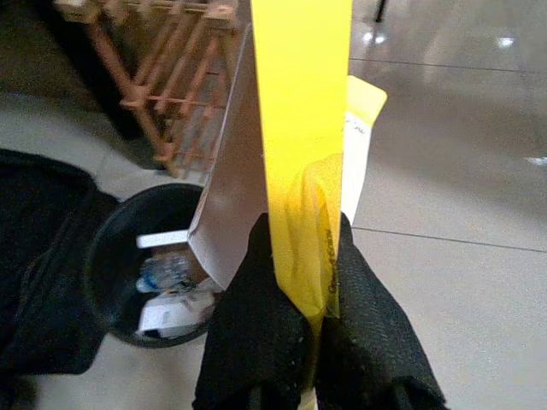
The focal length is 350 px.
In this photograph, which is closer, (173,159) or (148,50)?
(148,50)

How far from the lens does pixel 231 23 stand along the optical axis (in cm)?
40.6

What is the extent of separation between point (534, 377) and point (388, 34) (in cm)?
85.3

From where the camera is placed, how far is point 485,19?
3.082 feet

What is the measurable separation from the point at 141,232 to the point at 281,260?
569 mm

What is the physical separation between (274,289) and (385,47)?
1019 millimetres

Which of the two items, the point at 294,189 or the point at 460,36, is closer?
the point at 294,189

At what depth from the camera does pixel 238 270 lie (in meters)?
0.071

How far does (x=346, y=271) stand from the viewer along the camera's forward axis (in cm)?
6.4

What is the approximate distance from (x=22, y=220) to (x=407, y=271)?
0.716 m

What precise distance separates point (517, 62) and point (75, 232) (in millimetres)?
1075

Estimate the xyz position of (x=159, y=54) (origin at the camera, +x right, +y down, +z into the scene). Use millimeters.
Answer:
(-199, -260, 604)

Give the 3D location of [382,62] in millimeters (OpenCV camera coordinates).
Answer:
(292, -370, 910)

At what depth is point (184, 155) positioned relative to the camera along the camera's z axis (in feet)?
2.608

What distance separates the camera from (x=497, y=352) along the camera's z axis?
0.608m

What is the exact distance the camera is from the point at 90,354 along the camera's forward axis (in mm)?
644

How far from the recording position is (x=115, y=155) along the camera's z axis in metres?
0.849

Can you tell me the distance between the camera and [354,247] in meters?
0.072

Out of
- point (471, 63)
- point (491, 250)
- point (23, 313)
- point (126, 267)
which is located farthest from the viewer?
point (471, 63)

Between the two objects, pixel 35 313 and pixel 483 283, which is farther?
pixel 483 283

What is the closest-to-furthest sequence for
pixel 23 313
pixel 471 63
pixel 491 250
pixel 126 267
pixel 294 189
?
pixel 294 189 < pixel 23 313 < pixel 126 267 < pixel 491 250 < pixel 471 63

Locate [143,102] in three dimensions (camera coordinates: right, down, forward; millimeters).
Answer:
(-222, -171, 588)

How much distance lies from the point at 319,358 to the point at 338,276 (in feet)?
0.054
